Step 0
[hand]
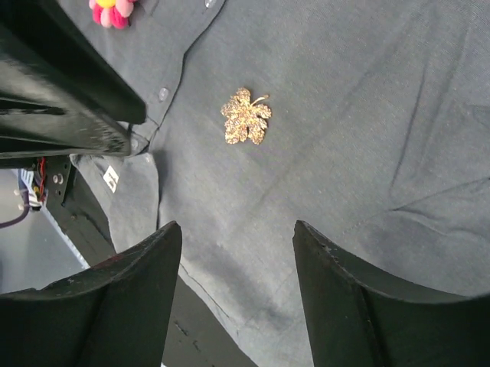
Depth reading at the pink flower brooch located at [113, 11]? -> About 27.6cm.
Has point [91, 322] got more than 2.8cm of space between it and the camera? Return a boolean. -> True
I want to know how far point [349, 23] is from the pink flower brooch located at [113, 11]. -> About 21.9cm.
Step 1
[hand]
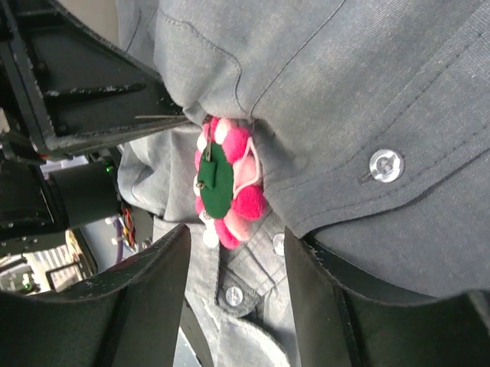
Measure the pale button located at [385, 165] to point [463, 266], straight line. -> About 3.8cm.
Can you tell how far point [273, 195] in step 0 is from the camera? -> About 21.7cm.
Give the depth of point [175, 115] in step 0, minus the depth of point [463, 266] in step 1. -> 17.8cm.
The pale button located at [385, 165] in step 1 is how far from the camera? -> About 10.2cm.
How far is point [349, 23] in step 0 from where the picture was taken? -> About 17.8cm.
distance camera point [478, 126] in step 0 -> About 14.6cm.
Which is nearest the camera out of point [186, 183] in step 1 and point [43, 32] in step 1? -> Point [43, 32] in step 1.
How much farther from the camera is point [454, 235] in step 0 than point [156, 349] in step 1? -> 6.7cm.
